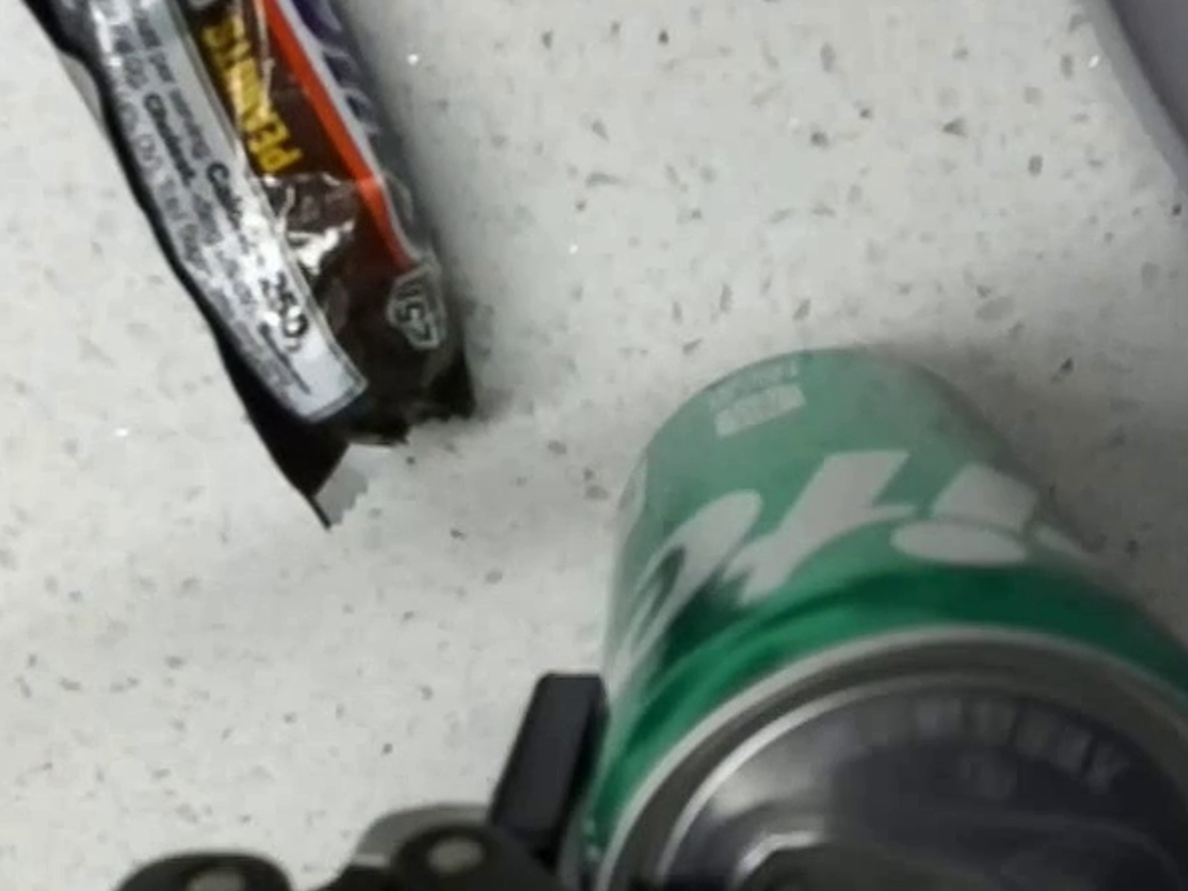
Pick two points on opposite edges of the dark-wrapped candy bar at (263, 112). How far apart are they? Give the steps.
Physical size ~ 3.2 cm
Edge pixels: (136, 186), (361, 57)
Apparent size = sqrt((361 - 136)**2 + (186 - 57)**2) = 259 px
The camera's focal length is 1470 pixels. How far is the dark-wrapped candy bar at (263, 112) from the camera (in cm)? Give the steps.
Depth = focal length * physical size / apparent size = 1470 * 3.2 / 259 = 18.2 cm
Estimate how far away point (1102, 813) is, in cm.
12.3
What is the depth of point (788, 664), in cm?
12.1
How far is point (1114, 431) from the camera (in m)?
0.208
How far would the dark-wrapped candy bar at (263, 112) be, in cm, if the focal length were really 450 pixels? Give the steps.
Depth = focal length * physical size / apparent size = 450 * 3.2 / 259 = 5.6 cm
